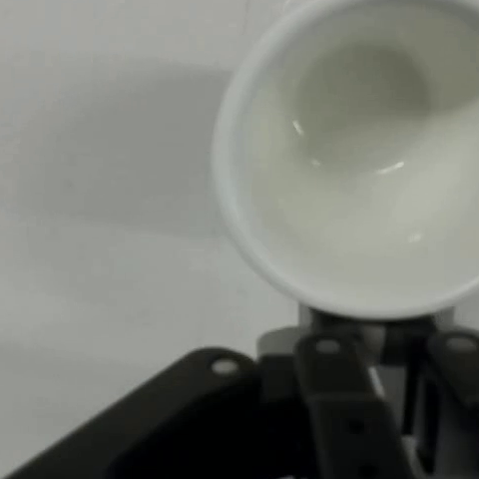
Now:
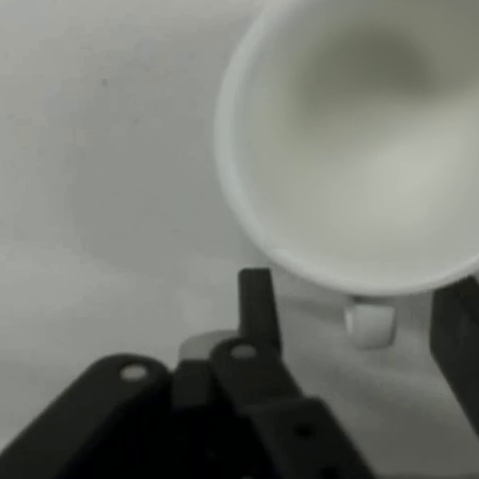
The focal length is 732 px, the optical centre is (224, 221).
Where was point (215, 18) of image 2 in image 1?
[41, 200]
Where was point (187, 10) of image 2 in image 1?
[19, 195]
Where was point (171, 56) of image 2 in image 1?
[11, 228]
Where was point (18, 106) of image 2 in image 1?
out of view
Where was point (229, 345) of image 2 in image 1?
on the gripper
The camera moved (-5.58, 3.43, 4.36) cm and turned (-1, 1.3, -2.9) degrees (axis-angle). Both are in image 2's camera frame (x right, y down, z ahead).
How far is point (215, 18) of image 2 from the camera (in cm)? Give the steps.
Match in image 1: (41, 200)
Lens distortion: small
With the camera's turn undone = (41, 200) rotated by (1, -1.3, 2.9) degrees = (25, 177)
Parallax in x = 25 - 215 = -190 px
Pixels from centre = 25 - 224 = -199 px
Depth = (focal length * move right - pixels from centre * move ahead) / parallax = (732 * (-5.58) - (-199) * 4.36) / (-190) = (-4084.56 - (-867.64)) / (-190) = -3216.92 / (-190) = 16.9 cm
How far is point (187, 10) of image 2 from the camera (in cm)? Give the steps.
Match in image 1: (19, 195)
Lens distortion: small
With the camera's turn undone = (19, 195) rotated by (1, -1.3, 2.9) degrees = (3, 171)
Parallax in x = 3 - 187 = -184 px
Pixels from centre = 3 - 224 = -221 px
Depth = (focal length * move right - pixels from centre * move ahead) / parallax = (732 * (-5.58) - (-221) * 4.36) / (-184) = (-4084.56 - (-963.56)) / (-184) = -3121 / (-184) = 17.0 cm
